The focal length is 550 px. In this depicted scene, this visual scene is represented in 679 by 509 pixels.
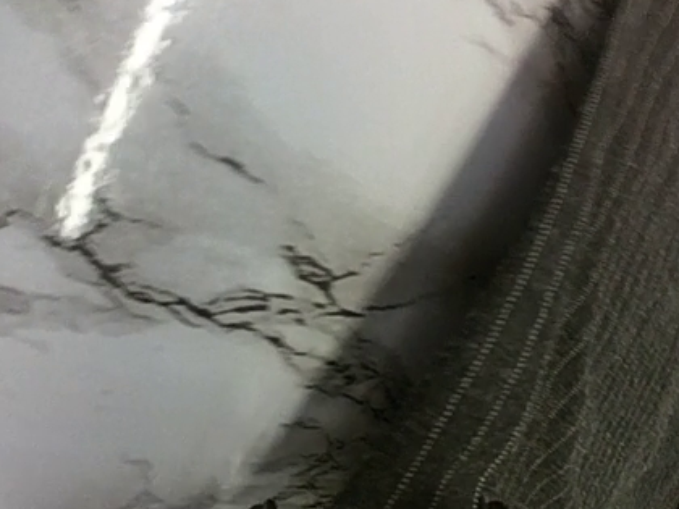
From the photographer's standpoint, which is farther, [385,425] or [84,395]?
[385,425]

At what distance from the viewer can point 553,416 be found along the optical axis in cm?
16.5

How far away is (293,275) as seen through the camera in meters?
0.098

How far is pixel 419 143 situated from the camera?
0.353 ft

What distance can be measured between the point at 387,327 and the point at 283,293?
2.9cm

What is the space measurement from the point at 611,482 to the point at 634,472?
0.132ft

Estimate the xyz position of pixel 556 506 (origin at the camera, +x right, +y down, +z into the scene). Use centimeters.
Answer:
(8.3, 9.8, 18.4)

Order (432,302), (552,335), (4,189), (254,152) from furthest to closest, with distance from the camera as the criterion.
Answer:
(552,335)
(432,302)
(254,152)
(4,189)

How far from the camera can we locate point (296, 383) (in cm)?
10.6

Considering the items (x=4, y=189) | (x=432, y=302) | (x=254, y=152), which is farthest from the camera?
(x=432, y=302)

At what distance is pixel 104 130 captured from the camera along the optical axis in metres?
0.072

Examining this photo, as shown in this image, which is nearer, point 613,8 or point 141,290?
point 141,290

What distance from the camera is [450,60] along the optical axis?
4.20 inches

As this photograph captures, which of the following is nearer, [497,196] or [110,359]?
[110,359]

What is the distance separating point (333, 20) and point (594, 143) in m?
0.086

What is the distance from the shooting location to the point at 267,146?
0.088 metres

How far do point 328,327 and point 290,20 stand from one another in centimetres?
5.8

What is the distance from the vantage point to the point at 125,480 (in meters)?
0.088

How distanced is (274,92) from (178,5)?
0.022 metres

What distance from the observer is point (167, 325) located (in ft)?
0.283

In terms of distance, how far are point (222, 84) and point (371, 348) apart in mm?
63

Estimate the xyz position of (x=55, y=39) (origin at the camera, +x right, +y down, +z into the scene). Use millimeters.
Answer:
(-39, -29, 64)

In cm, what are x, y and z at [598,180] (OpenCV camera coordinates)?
(7.4, -2.1, 14.4)
